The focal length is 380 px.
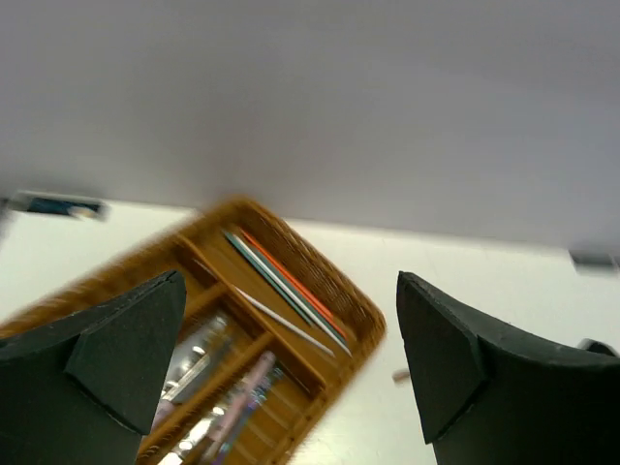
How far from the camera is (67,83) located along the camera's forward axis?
1.394 ft

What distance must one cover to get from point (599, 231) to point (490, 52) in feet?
1.67

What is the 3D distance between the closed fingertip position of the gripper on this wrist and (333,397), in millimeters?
308

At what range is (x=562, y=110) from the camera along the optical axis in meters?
0.50

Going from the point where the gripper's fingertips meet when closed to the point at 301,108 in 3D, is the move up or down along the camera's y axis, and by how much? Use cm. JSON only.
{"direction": "up", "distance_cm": 17.6}

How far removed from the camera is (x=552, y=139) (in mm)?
540

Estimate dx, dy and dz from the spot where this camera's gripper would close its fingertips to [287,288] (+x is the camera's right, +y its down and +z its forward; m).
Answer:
(-0.016, 0.056, 0.383)

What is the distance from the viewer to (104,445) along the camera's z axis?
0.300 ft

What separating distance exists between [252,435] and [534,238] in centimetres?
63.7

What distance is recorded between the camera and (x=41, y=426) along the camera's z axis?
0.07 meters

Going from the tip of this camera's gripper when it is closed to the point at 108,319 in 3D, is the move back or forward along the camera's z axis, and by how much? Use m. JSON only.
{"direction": "back", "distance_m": 0.056}

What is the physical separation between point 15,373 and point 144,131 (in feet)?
1.55

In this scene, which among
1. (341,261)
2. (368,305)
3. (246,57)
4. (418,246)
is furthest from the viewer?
(418,246)

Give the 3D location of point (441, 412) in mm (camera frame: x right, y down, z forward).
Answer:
(36, 46, 99)

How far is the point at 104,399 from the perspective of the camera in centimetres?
9.1

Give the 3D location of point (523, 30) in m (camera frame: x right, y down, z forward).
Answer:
(0.244, -0.227, 0.415)

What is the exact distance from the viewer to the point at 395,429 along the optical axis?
467 millimetres

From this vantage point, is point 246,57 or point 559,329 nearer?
point 246,57

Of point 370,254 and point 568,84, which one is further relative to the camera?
point 370,254

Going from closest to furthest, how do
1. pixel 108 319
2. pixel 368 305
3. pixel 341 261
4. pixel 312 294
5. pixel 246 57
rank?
pixel 108 319 → pixel 246 57 → pixel 368 305 → pixel 312 294 → pixel 341 261

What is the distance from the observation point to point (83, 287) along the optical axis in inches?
16.50

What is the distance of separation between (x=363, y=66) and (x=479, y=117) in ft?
0.59

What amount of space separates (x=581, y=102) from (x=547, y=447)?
582mm

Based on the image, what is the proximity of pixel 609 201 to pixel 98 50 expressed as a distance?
0.81 metres

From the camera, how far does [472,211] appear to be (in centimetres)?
65.5

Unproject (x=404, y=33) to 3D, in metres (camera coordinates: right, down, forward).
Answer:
(0.110, -0.220, 0.409)

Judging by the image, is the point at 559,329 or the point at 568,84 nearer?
the point at 568,84
